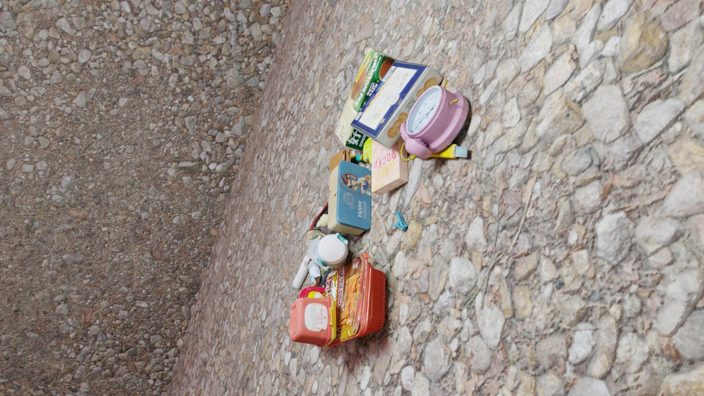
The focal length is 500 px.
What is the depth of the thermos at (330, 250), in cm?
109.5
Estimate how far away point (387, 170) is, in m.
1.067
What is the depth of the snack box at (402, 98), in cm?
107.6
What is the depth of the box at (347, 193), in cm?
116.7
